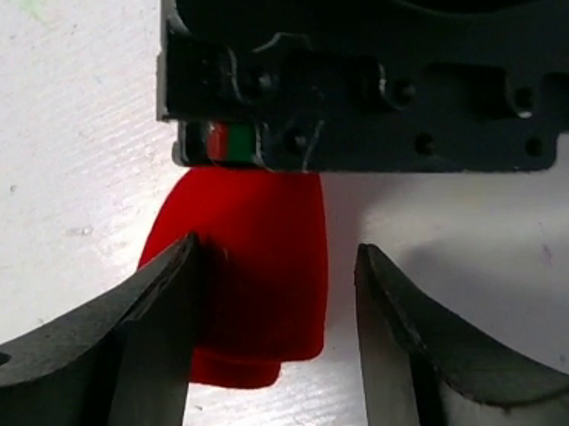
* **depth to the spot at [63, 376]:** 7 cm
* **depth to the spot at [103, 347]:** 8 cm
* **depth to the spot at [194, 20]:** 7 cm
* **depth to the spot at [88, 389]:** 7 cm
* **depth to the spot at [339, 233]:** 18 cm
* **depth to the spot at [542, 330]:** 17 cm
